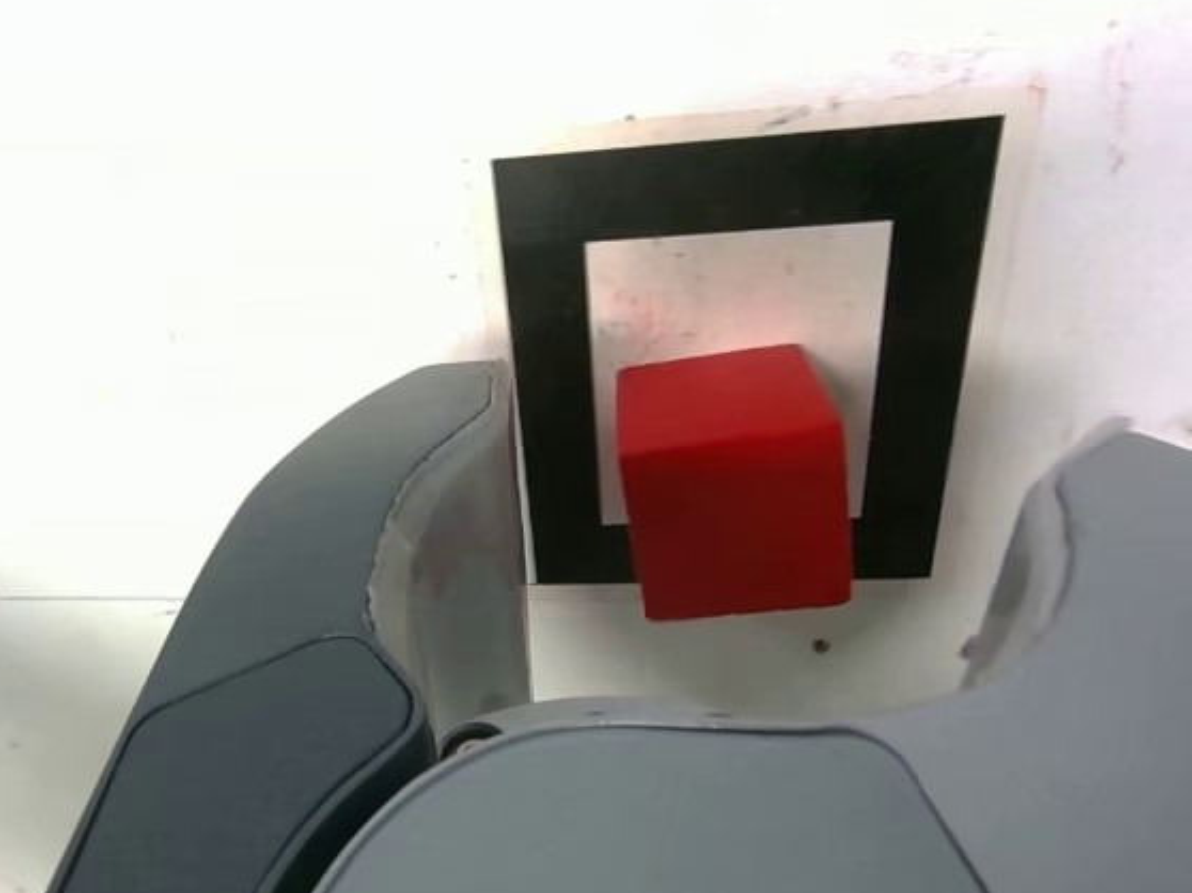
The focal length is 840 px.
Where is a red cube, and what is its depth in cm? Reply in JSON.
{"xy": [729, 436], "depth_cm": 14.9}
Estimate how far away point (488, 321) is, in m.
0.186
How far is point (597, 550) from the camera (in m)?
0.211
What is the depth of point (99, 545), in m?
0.229
